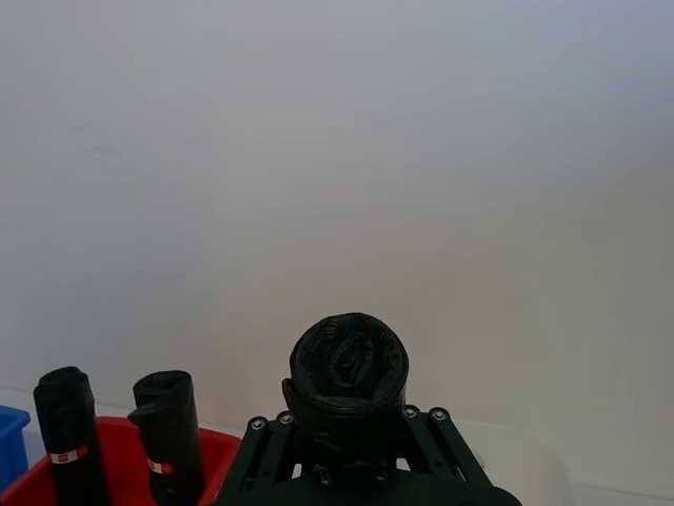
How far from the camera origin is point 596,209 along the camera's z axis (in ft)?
1.252

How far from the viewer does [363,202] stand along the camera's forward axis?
0.426m

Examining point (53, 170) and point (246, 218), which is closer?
point (246, 218)

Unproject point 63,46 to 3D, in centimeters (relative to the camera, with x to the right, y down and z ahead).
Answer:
(-29.8, -22.7, 45.0)

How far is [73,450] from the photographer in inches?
14.28

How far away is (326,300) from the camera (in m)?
0.464

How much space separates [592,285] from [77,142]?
1.893ft

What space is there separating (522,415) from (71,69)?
24.75 inches

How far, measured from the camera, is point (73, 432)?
358mm

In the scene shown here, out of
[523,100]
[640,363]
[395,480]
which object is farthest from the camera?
[640,363]

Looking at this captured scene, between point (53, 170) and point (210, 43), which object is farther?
point (53, 170)

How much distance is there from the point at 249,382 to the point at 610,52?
19.83 inches

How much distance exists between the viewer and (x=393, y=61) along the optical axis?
386 mm

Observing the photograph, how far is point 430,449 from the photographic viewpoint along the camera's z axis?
12.7cm

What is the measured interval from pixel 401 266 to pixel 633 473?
337mm

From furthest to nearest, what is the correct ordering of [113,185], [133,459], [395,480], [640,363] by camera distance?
1. [113,185]
2. [133,459]
3. [640,363]
4. [395,480]

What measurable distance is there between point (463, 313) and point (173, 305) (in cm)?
34.2

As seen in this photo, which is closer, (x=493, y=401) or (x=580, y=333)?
(x=580, y=333)

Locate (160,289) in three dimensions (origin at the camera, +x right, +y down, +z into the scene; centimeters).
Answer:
(-21.4, 4.4, 50.5)

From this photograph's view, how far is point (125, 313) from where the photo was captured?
526 millimetres

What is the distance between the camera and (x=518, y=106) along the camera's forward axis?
37.4cm

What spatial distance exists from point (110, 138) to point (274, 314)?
274 mm

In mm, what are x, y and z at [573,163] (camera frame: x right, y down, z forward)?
(217, -82, 376)
